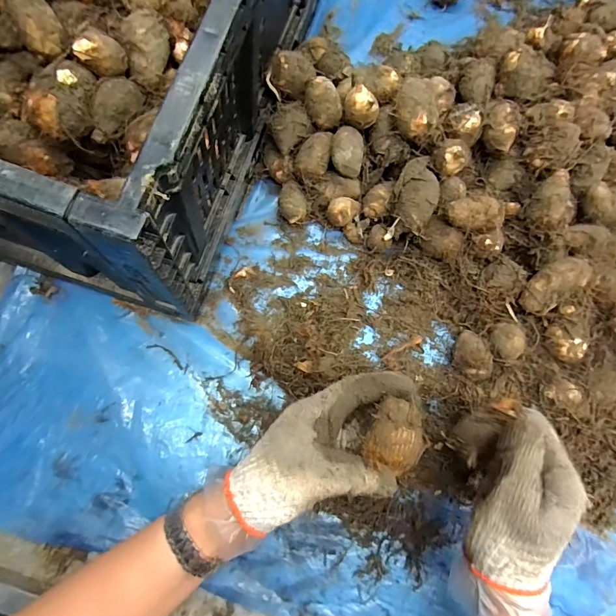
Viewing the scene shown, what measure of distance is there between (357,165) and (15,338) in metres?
0.38

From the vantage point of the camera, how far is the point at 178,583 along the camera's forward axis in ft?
0.88

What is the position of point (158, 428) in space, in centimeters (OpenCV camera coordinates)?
(-14.2, 11.4, 36.0)

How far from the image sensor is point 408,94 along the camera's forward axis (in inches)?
13.81

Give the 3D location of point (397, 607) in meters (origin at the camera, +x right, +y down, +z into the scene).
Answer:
(0.078, 0.262, 0.333)

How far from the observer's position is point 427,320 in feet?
1.29

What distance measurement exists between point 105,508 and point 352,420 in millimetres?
241

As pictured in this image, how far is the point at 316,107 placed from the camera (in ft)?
1.24

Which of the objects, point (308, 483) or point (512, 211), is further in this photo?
point (512, 211)

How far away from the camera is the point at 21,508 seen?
34.4 centimetres

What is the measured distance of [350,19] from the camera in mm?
491

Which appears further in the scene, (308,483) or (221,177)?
(221,177)

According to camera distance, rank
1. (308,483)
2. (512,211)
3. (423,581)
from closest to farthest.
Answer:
(308,483) → (423,581) → (512,211)

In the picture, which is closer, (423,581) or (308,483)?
(308,483)

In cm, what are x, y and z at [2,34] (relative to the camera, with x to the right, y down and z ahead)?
(-26.1, -23.3, 32.4)

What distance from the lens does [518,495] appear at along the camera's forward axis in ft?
0.78

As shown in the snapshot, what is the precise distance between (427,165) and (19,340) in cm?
44.4

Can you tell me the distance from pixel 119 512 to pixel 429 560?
0.28 m

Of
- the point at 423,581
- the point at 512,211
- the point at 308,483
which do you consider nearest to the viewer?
the point at 308,483

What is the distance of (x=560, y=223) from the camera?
0.36 metres

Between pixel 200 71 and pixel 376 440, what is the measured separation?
248mm

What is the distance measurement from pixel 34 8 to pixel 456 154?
1.224 ft

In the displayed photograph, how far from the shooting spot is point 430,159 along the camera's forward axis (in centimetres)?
37.9
